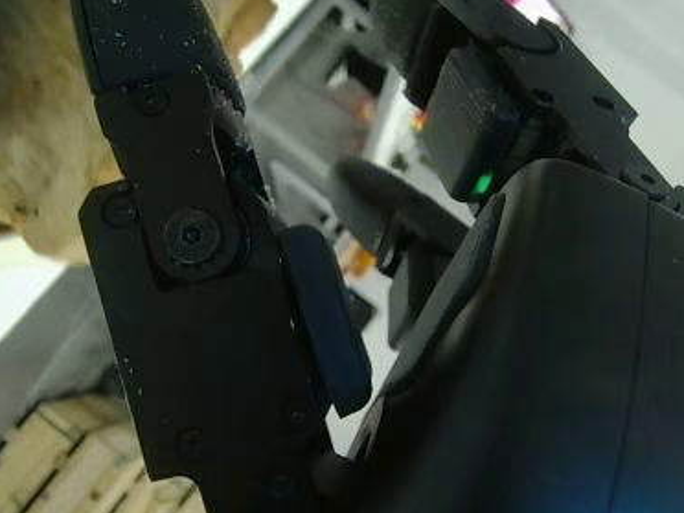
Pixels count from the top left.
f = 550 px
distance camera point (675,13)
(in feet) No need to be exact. 10
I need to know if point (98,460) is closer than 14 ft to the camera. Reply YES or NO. YES
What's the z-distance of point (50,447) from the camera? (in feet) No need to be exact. 8
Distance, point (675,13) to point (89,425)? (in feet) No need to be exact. 12
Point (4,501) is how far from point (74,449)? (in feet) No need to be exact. 1
